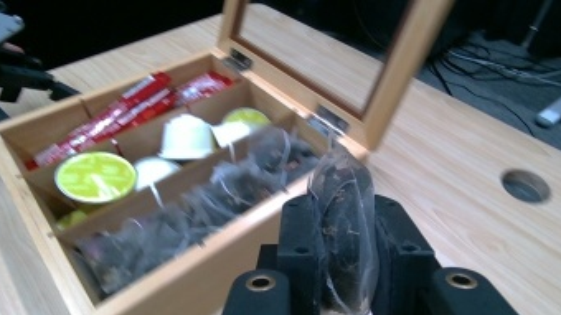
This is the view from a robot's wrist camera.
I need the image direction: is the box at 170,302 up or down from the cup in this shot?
down
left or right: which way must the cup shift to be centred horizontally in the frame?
right
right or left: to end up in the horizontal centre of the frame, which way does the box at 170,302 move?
right
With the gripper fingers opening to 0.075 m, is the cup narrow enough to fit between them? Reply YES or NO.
YES
